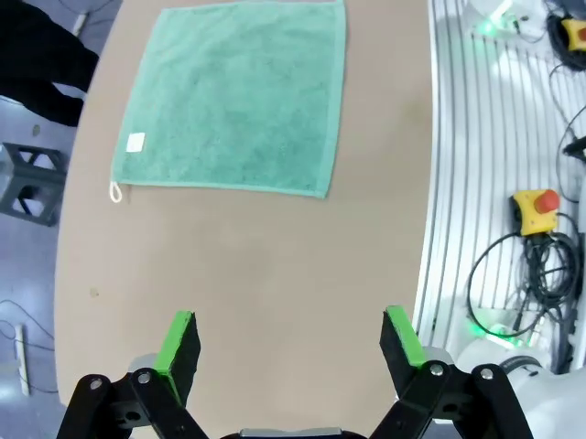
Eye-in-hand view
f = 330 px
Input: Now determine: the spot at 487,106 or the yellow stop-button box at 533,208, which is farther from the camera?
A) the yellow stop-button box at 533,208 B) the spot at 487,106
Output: B
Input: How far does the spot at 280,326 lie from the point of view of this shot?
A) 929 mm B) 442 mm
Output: B
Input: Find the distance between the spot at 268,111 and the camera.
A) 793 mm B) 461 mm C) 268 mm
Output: B
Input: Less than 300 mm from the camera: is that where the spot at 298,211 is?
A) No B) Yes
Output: A
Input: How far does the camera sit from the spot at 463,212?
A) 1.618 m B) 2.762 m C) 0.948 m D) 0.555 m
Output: D
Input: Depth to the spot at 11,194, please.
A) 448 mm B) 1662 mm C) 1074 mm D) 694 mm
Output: C
